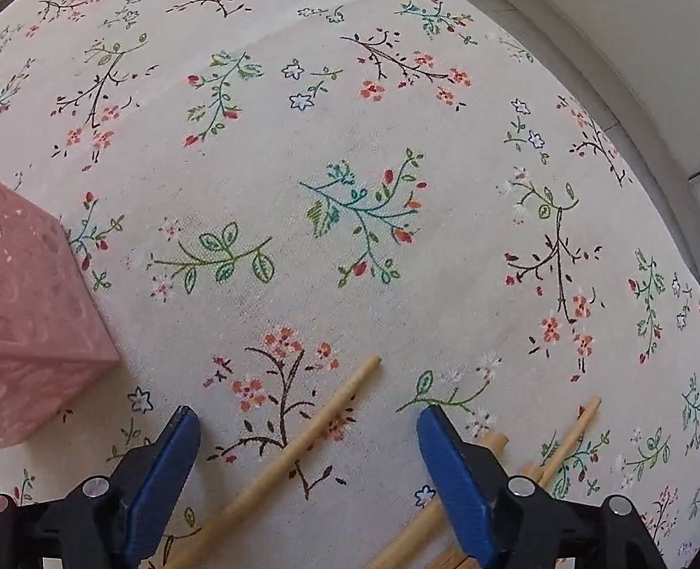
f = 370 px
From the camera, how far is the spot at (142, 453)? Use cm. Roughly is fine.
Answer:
8
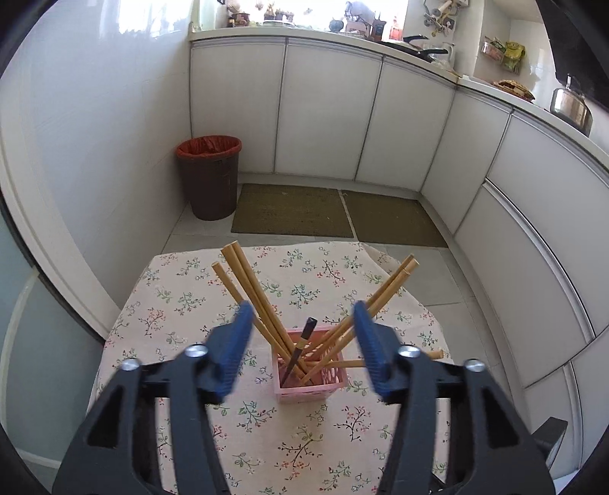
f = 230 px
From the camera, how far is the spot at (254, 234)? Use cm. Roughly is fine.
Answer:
89
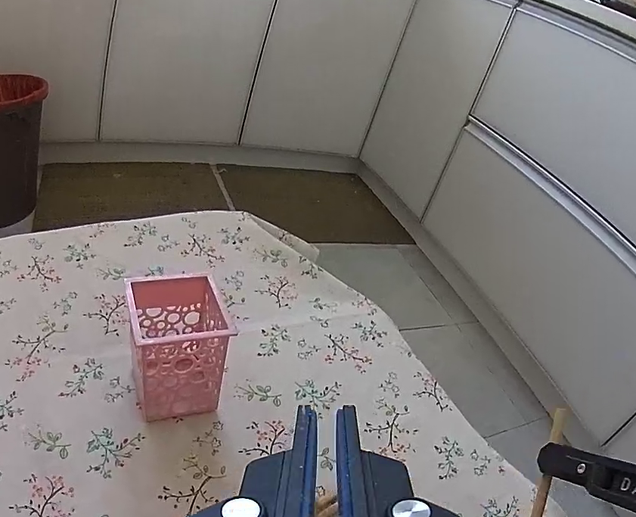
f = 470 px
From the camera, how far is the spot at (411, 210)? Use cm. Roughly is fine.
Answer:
127
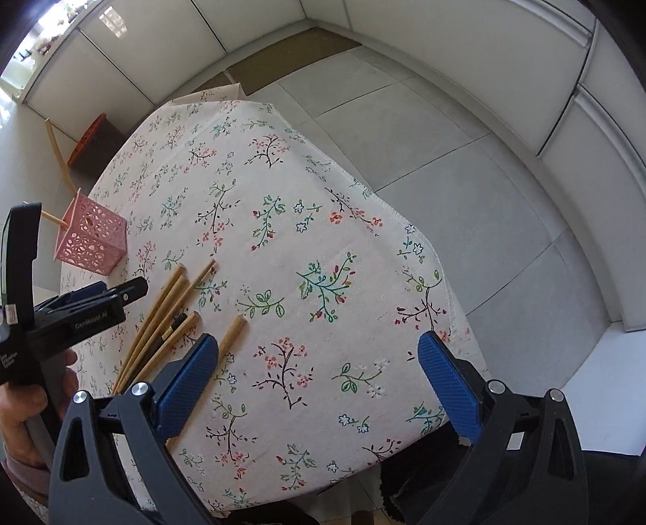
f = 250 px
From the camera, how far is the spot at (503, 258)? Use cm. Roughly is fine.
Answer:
38
